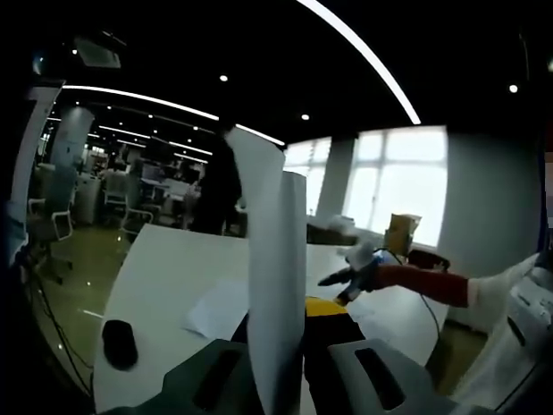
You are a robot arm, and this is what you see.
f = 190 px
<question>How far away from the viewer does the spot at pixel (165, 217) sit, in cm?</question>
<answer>About 318.0 cm</answer>
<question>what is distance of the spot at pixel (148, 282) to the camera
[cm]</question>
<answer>About 38.7 cm</answer>
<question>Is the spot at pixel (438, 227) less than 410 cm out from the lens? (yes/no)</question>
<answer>Yes</answer>
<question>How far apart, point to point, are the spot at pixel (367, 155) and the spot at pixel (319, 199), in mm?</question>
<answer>About 1307 mm</answer>
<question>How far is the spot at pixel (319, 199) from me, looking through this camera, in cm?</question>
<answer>About 370.8 cm</answer>
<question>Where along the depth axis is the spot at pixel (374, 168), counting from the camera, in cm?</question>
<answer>About 280.2 cm</answer>
